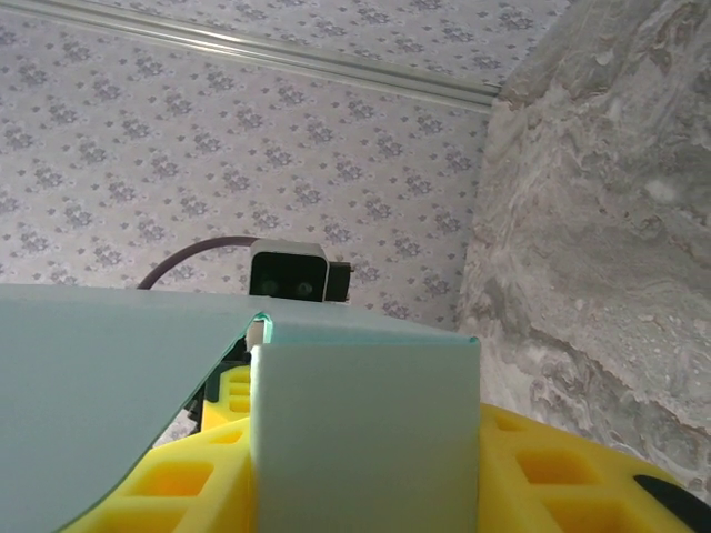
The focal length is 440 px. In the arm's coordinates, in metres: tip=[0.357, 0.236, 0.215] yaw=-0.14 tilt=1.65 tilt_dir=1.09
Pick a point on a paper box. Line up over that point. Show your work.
Paper box: pixel (367, 422)
Spot straight below the gripper: right of the image
Gap right in the image ≈ 0.012 m, after correcting for the viewing angle (in raw pixels, the point is left of the landing spot)
Gap up in the image ≈ -0.022 m
Image right, in the arm's axes = (cos(yaw), sin(yaw)) = (cos(-0.14), sin(-0.14)) = (0.990, -0.140)
Image up, in the arm's axes = (-sin(yaw), cos(yaw)) = (0.140, 0.990)
Move = gap right × image right + gap up × image up = 0.012 × (0.990, -0.140) + (-0.022) × (0.140, 0.990) = (0.009, -0.023) m
Goal = tip + move = (0.357, 0.236) + (0.009, -0.023) = (0.366, 0.213) m
Length of the move = √(0.009² + (-0.023)²) = 0.025 m
Lined up already (within 0.02 m)? 0.025 ≥ 0.02, so no
